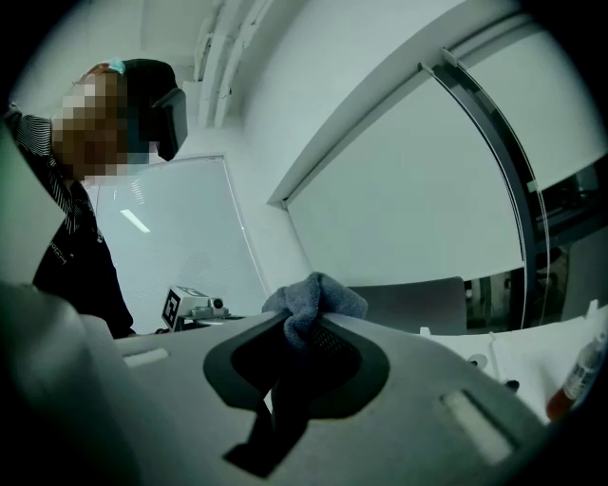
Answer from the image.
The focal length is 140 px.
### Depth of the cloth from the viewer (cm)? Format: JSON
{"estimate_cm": 10.0}

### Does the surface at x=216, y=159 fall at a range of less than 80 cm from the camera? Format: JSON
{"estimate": false}

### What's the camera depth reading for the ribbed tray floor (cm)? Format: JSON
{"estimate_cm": null}

